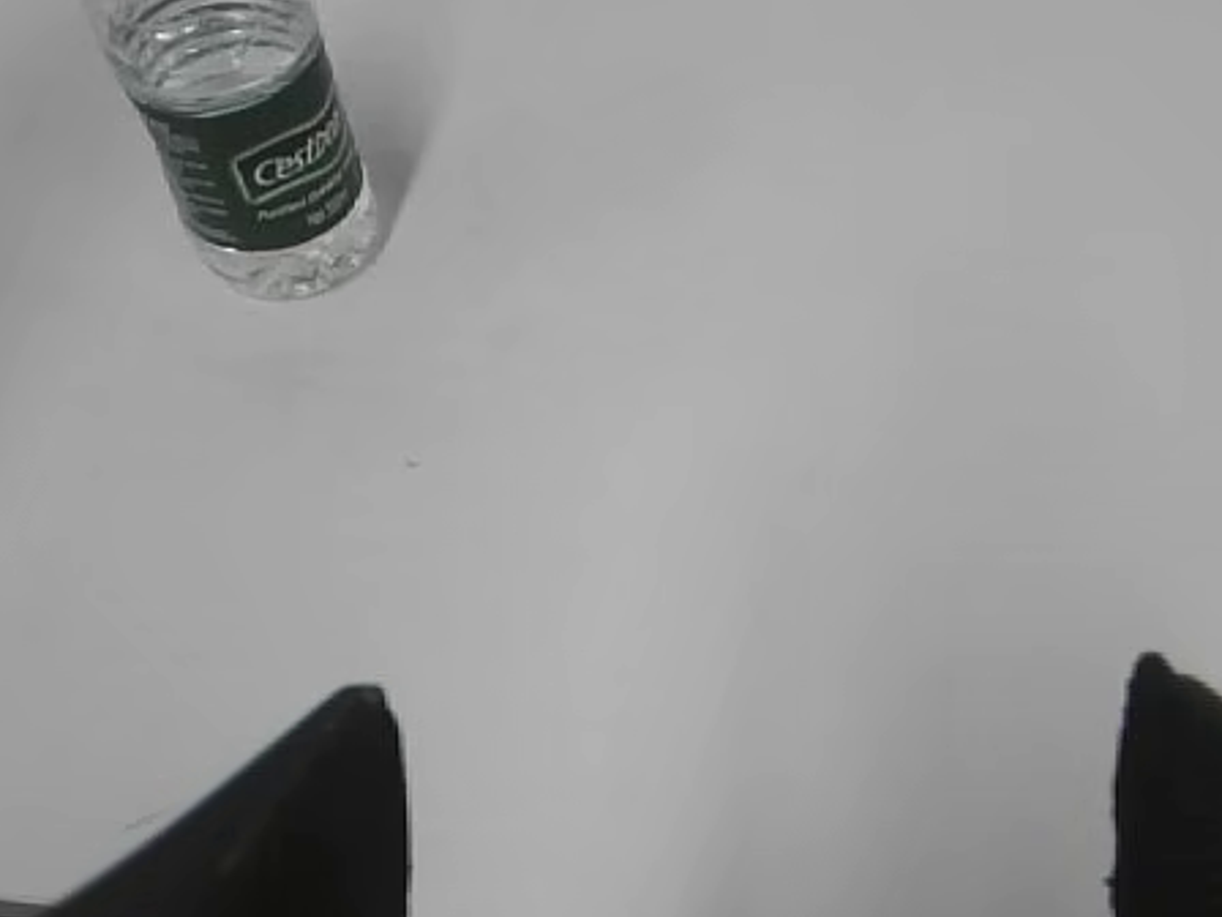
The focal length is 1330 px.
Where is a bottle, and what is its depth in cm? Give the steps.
Position in the image: (246, 113)
Opposite edges: (137, 108), (325, 44)
Size in pixels = √((325 - 137)² + (108 - 44)²) = 199 px
Actual size ≈ 5.3 cm
Distance = focal length × actual size / size in pixels = 1330 × 5.3 / 199 = 35.4 cm
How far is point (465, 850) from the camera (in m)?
0.329
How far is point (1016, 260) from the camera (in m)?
0.444
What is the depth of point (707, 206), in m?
0.457
